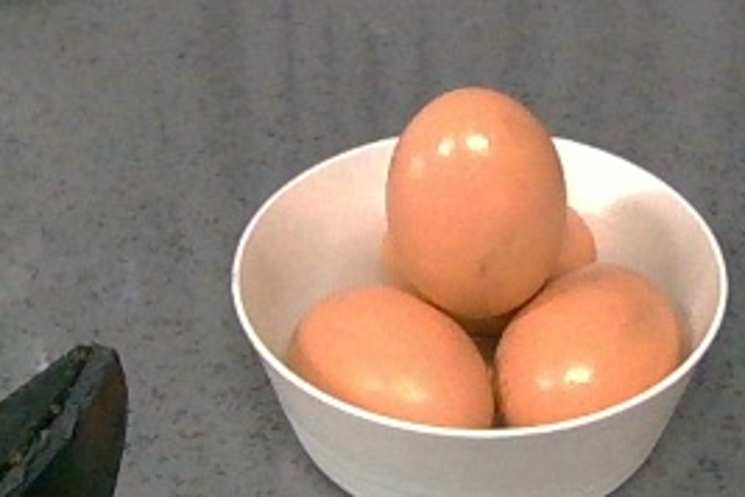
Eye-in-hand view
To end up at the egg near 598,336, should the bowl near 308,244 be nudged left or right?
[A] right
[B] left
A

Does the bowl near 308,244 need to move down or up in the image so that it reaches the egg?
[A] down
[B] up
A

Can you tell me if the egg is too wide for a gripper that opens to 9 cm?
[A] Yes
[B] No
B

